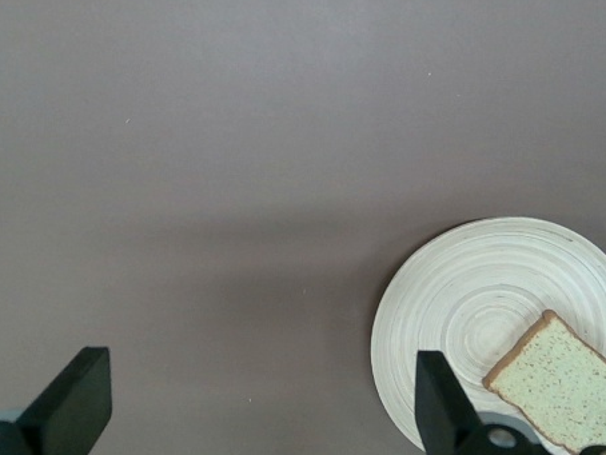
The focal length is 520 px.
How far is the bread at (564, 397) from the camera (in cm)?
57.3
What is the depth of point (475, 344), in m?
0.594
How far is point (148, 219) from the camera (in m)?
0.590
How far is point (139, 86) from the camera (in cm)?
57.2
